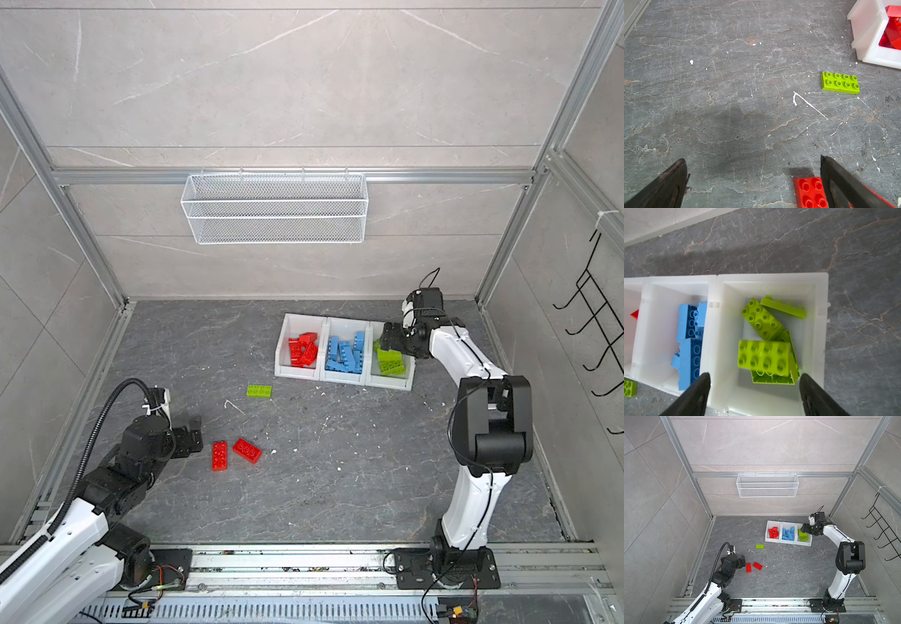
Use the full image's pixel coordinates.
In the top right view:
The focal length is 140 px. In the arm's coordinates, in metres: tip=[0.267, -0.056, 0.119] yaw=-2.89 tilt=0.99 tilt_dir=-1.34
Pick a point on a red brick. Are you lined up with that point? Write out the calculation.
Red brick: at (810, 199)
Going straight down, the gripper lands at: (751, 172)
Error right in the image ≈ 0.071 m
Error up in the image ≈ -0.025 m
Image right, in the arm's axes = (cos(yaw), sin(yaw)) = (cos(-2.89), sin(-2.89)) = (-0.969, -0.249)
Image up, in the arm's axes = (-sin(yaw), cos(yaw)) = (0.249, -0.969)
Move = error right × image right + error up × image up = 0.071 × (-0.969, -0.249) + (-0.025) × (0.249, -0.969) = (-0.075, 0.007) m
Target = tip + move = (0.267, -0.056) + (-0.075, 0.007) = (0.192, -0.049) m
Distance to move = √((-0.075)² + 0.007²) = 0.075 m
Lined up (within 0.02 m)? 0.075 ≥ 0.02, so no
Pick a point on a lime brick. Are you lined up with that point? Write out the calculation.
Lime brick: at (840, 82)
Going straight down, the gripper lands at: (751, 172)
Error right in the image ≈ 0.158 m
Error up in the image ≈ 0.131 m
Image right, in the arm's axes = (cos(yaw), sin(yaw)) = (cos(-2.89), sin(-2.89)) = (-0.969, -0.249)
Image up, in the arm's axes = (-sin(yaw), cos(yaw)) = (0.249, -0.969)
Move = error right × image right + error up × image up = 0.158 × (-0.969, -0.249) + 0.131 × (0.249, -0.969) = (-0.120, -0.166) m
Target = tip + move = (0.267, -0.056) + (-0.120, -0.166) = (0.147, -0.222) m
Distance to move = √((-0.120)² + (-0.166)²) = 0.205 m
Lined up (within 0.02 m)? 0.205 ≥ 0.02, so no
